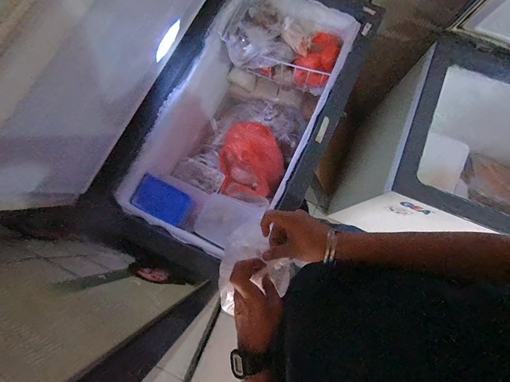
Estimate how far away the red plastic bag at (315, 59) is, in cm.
94.5
